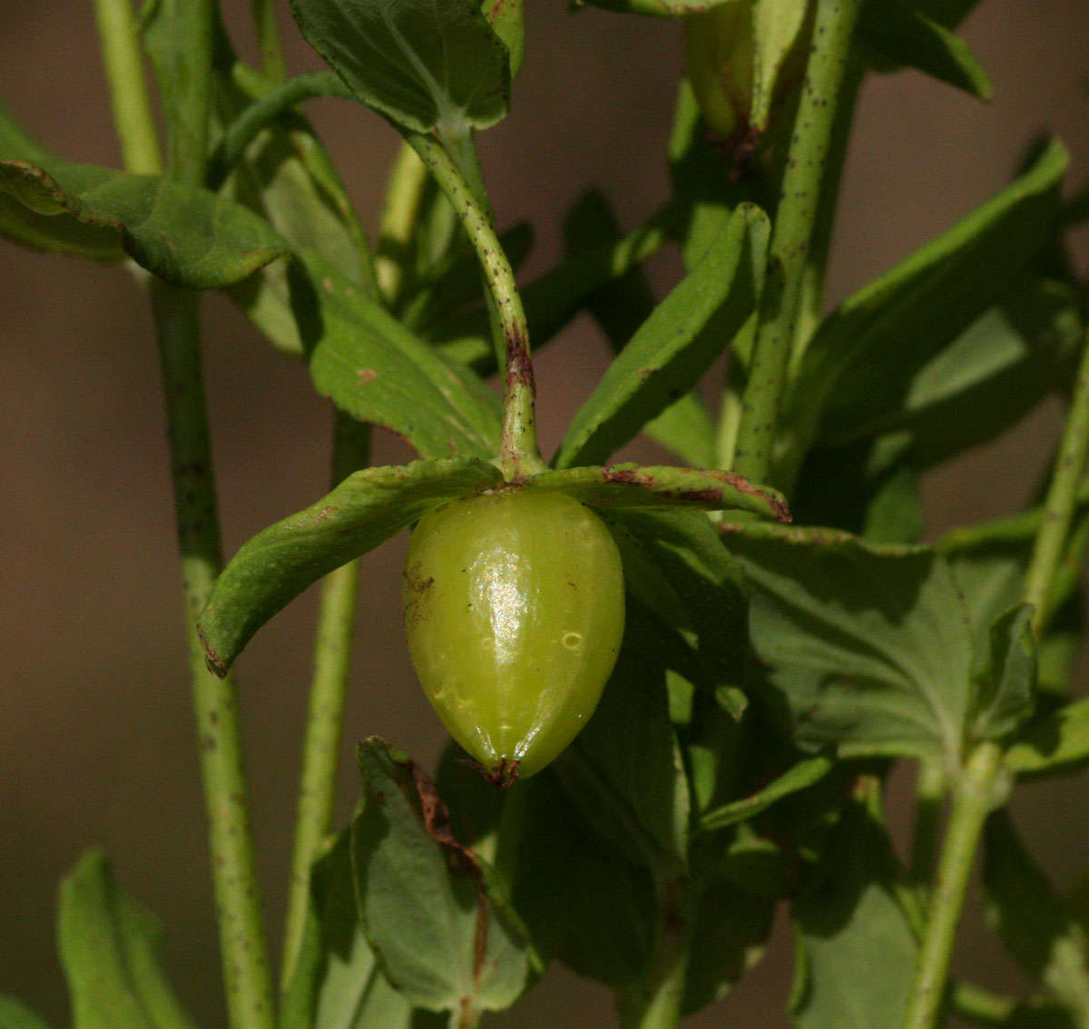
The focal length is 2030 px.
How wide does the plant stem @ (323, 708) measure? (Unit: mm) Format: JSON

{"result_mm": 2}

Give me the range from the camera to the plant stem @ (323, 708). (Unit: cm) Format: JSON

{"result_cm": 12}

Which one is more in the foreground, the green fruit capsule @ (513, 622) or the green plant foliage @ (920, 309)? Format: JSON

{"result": "green fruit capsule"}

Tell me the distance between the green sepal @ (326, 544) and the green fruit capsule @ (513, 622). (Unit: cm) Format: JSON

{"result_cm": 1}

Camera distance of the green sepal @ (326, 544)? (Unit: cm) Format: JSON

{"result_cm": 10}

